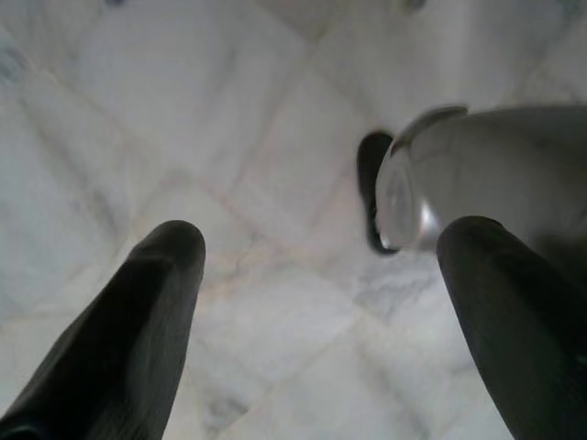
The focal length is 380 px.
distance camera pixel (187, 174)
Maybe 578 mm.

How far back from the lens is pixel (360, 367)?
Depth: 600 mm.

Give me the range from the camera to pixel (470, 220).
96 mm or so.

